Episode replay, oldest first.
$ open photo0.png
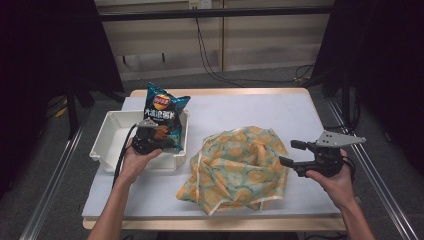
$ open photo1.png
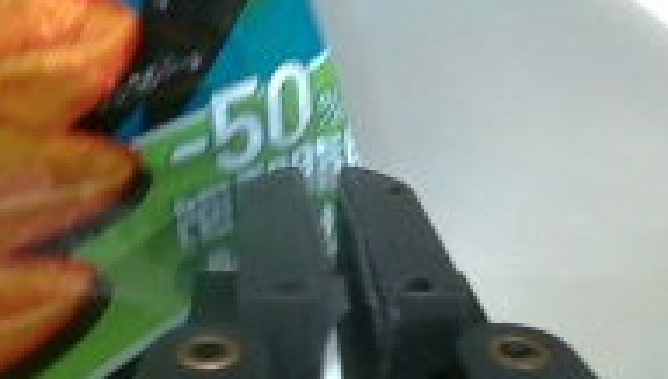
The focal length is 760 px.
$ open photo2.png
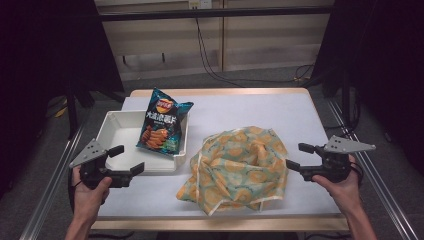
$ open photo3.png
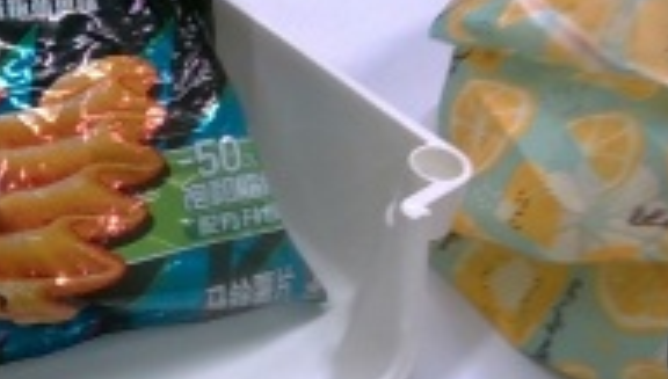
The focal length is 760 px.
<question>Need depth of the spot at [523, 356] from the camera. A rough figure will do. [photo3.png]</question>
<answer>about 29 cm</answer>
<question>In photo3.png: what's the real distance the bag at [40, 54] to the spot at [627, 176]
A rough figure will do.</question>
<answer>about 18 cm</answer>
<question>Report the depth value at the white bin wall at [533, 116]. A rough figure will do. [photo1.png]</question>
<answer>about 13 cm</answer>
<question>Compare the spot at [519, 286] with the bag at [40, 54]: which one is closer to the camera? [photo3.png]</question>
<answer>the bag at [40, 54]</answer>
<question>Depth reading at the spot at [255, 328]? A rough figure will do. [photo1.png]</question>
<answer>about 8 cm</answer>
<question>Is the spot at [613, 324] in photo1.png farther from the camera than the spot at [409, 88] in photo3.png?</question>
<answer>no</answer>
